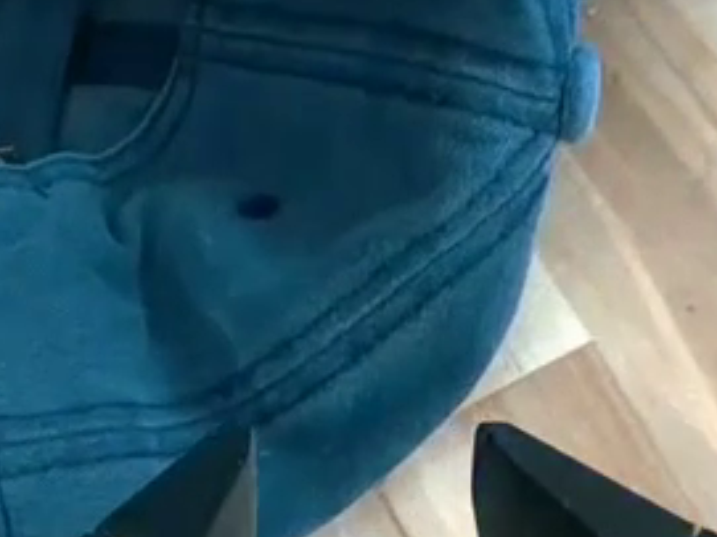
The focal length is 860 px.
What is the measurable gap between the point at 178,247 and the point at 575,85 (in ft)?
0.250

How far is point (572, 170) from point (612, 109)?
0.016 metres

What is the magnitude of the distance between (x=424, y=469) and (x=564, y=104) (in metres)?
0.073

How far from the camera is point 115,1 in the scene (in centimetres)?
17.8

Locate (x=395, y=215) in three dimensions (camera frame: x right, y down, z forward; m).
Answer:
(0.006, -0.009, 0.151)

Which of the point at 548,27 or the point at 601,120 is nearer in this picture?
the point at 548,27

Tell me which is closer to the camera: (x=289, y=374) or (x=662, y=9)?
(x=289, y=374)

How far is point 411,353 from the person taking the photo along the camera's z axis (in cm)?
15.2

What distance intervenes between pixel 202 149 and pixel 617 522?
4.58 inches

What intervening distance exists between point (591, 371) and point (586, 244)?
2.6 centimetres

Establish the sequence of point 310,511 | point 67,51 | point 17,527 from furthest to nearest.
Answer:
point 67,51 → point 310,511 → point 17,527

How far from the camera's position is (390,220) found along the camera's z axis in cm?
15.1

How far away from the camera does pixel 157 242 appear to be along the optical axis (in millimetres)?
165

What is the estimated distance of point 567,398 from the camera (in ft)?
0.552

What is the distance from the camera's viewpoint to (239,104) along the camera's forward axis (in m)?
0.165

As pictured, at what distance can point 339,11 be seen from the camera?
0.153 m

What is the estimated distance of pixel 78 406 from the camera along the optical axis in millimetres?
144

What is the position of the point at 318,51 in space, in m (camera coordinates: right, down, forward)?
(-0.007, -0.039, 0.156)

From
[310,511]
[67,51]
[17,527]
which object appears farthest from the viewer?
[67,51]

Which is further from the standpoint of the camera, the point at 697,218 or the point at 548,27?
the point at 697,218

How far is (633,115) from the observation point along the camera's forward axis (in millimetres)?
184

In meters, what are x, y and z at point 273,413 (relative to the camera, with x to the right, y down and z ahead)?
(-0.015, 0.025, 0.149)

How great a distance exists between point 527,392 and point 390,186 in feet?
0.165
